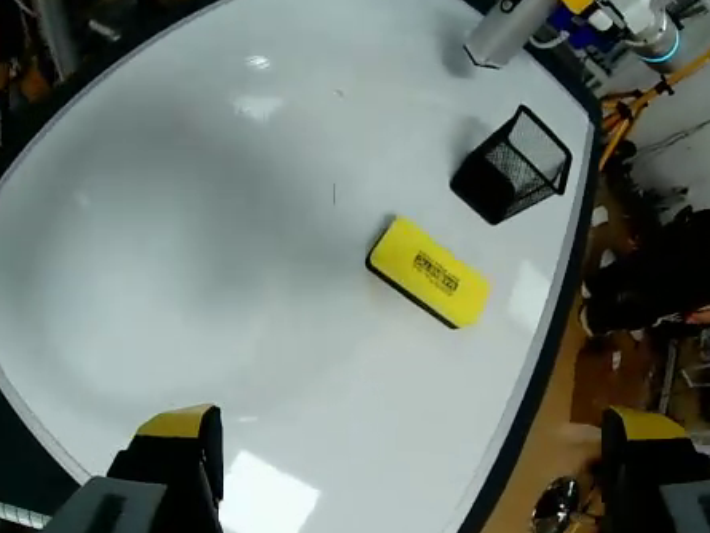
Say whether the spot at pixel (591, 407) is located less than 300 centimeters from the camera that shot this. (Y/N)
Y
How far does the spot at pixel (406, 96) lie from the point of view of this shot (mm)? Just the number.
362
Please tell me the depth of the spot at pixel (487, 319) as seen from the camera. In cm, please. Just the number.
31.4
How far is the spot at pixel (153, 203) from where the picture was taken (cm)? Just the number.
24.8
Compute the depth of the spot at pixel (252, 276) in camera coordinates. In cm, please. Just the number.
26.0
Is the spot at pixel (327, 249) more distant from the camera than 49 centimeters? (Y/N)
N
